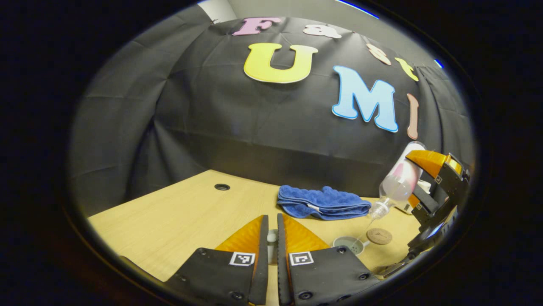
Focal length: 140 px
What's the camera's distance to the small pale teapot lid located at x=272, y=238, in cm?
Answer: 9.2 cm.
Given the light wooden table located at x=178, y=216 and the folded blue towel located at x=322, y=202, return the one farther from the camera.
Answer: The folded blue towel.
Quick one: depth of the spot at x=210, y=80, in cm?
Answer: 51.6 cm.
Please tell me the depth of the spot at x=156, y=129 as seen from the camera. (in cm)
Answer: 52.8 cm.
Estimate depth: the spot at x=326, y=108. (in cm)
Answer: 52.4 cm.
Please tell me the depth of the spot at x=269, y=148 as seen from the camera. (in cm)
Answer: 57.3 cm.
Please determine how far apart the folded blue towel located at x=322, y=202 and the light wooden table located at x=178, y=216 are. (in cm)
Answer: 43.6 cm.
